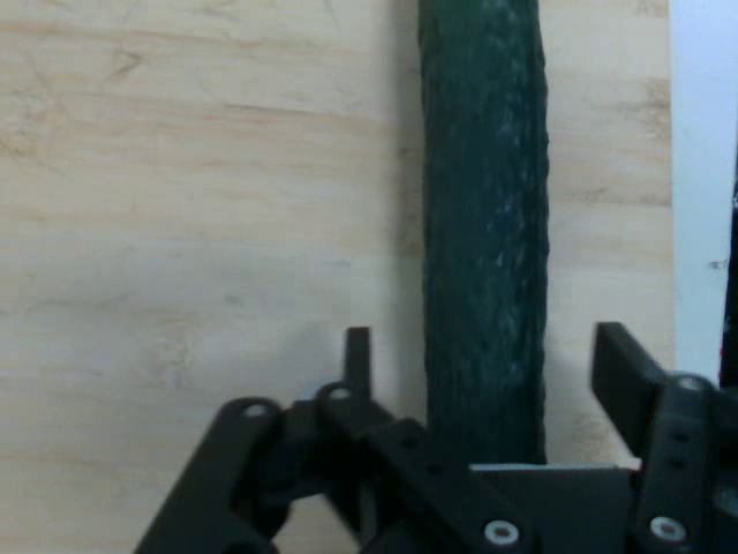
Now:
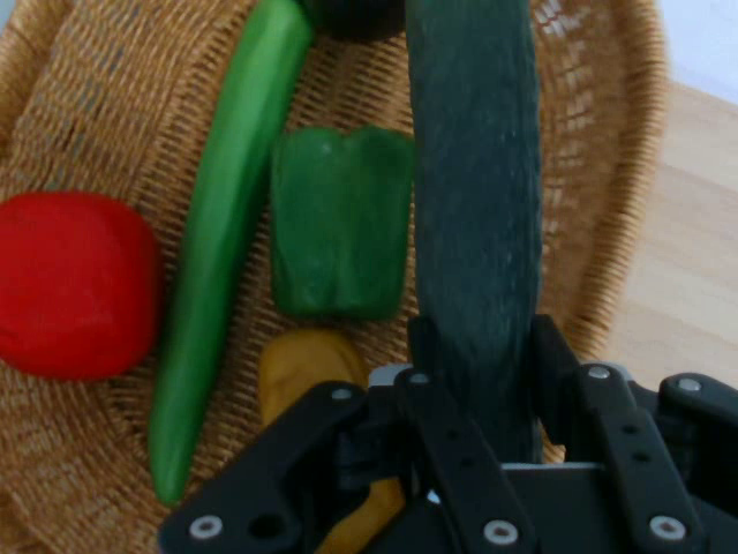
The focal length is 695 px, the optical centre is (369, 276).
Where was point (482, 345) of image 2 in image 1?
moved
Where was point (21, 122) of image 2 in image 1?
out of view
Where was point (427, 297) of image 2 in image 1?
moved
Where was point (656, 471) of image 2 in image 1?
on the gripper
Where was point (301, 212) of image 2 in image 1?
out of view
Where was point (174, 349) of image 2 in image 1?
out of view
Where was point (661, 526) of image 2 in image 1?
on the gripper
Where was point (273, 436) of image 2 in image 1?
on the gripper
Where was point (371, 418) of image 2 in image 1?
moved
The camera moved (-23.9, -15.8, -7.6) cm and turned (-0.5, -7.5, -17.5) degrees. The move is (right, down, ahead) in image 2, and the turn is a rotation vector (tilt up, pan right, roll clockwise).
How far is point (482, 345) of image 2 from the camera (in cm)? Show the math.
In image 1: it moved, so can't triangulate
Depth by eye ≈ 18.2 cm
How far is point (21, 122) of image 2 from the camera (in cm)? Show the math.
In image 1: out of view, so can't triangulate
Depth by eye ≈ 29.6 cm
